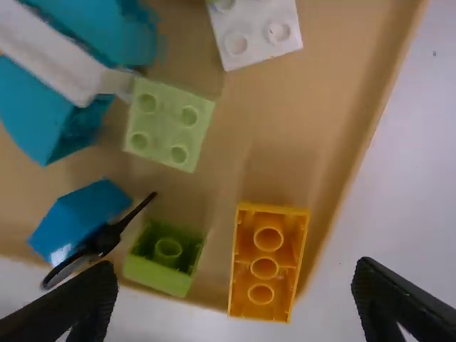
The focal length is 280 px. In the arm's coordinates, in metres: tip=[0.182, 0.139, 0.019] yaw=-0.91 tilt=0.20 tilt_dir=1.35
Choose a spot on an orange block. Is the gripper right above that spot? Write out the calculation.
Orange block: pixel (265, 266)
Going straight down, the gripper lands at: (244, 227)
Error right in the image ~ 0.010 m
Error up in the image ~ -0.019 m
Image right, in the arm's axes = (cos(yaw), sin(yaw)) = (cos(-0.91), sin(-0.91)) = (0.614, -0.790)
Image up, in the arm's axes = (-sin(yaw), cos(yaw)) = (0.790, 0.614)
Move = error right * image right + error up * image up = 0.010 * (0.614, -0.790) + (-0.019) * (0.790, 0.614) = (-0.009, -0.020) m
Goal = tip + move = (0.182, 0.139) + (-0.009, -0.020) = (0.173, 0.119) m
Length of the move = sqrt((-0.009)**2 + (-0.020)**2) = 0.022 m
Lined up (within 0.02 m)? 0.022 >= 0.02, so no
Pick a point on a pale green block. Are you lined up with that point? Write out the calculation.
Pale green block: pixel (169, 125)
Going straight down, the gripper lands at: (244, 227)
Error right in the image ~ -0.029 m
Error up in the image ~ 0.048 m
Image right, in the arm's axes = (cos(yaw), sin(yaw)) = (cos(-0.91), sin(-0.91)) = (0.614, -0.790)
Image up, in the arm's axes = (-sin(yaw), cos(yaw)) = (0.790, 0.614)
Move = error right * image right + error up * image up = -0.029 * (0.614, -0.790) + 0.048 * (0.790, 0.614) = (0.020, 0.052) m
Goal = tip + move = (0.182, 0.139) + (0.020, 0.052) = (0.202, 0.191) m
Length of the move = sqrt(0.020**2 + 0.052**2) = 0.056 m
Lined up (within 0.02 m)? 0.056 >= 0.02, so no
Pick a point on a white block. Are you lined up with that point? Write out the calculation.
White block: pixel (256, 32)
Going straight down, the gripper lands at: (244, 227)
Error right in the image ~ 0.003 m
Error up in the image ~ 0.081 m
Image right, in the arm's axes = (cos(yaw), sin(yaw)) = (cos(-0.91), sin(-0.91)) = (0.614, -0.790)
Image up, in the arm's axes = (-sin(yaw), cos(yaw)) = (0.790, 0.614)
Move = error right * image right + error up * image up = 0.003 * (0.614, -0.790) + 0.081 * (0.790, 0.614) = (0.066, 0.047) m
Goal = tip + move = (0.182, 0.139) + (0.066, 0.047) = (0.248, 0.186) m
Length of the move = sqrt(0.066**2 + 0.047**2) = 0.081 m
Lined up (within 0.02 m)? 0.081 >= 0.02, so no
